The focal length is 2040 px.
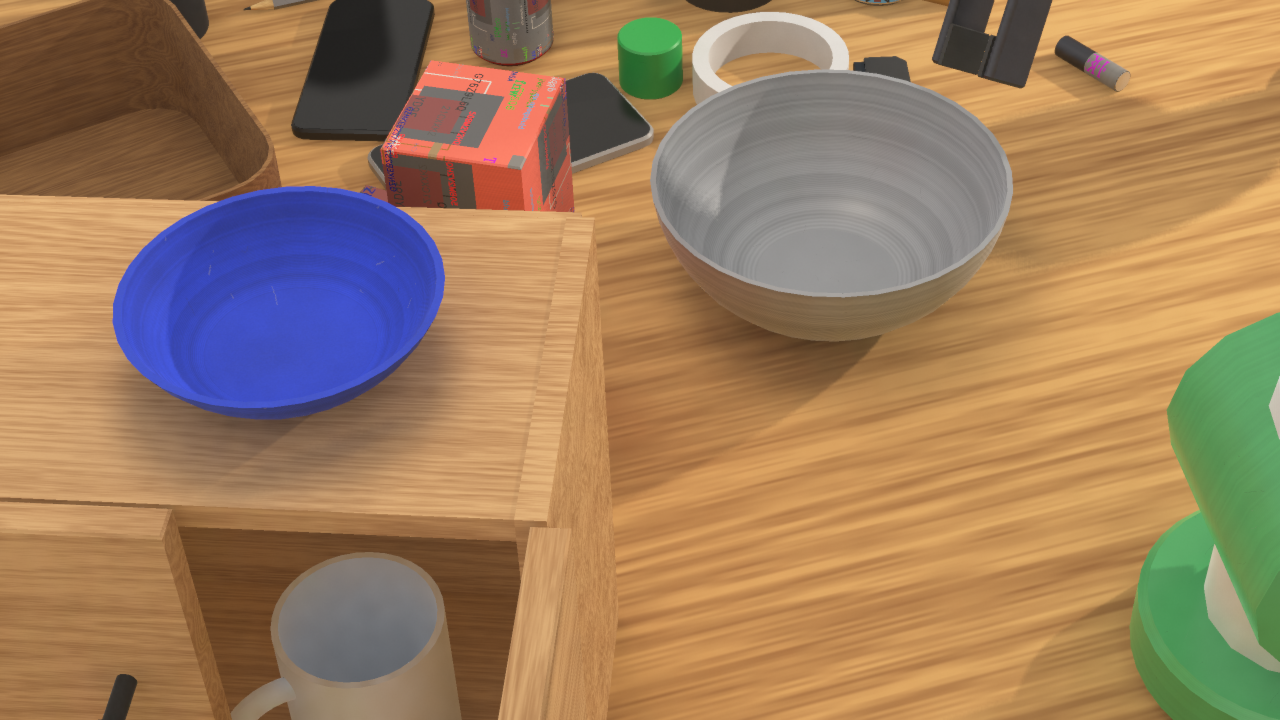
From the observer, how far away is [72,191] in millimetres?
1209

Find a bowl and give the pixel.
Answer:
[830,201]

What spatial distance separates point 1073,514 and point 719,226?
26.6 cm

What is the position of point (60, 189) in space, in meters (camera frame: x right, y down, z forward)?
(-0.343, -0.101, 1.211)

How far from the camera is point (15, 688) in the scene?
2.476ft

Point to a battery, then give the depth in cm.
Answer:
[1092,63], 125.4 cm

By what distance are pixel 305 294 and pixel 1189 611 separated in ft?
1.388

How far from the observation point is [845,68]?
123.8 centimetres

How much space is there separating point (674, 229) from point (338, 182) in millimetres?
253

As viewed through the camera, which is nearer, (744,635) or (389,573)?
(389,573)

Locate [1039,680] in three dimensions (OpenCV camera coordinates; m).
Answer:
(0.183, 0.146, 0.934)

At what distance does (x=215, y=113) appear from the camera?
1195mm

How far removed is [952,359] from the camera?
1087mm

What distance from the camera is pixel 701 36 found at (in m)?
1.266

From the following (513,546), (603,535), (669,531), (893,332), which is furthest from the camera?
(893,332)

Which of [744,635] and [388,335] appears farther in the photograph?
[744,635]

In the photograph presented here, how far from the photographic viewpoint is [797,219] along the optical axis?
45.84 inches

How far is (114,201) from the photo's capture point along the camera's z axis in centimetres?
81.7

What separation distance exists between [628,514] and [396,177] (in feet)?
0.686
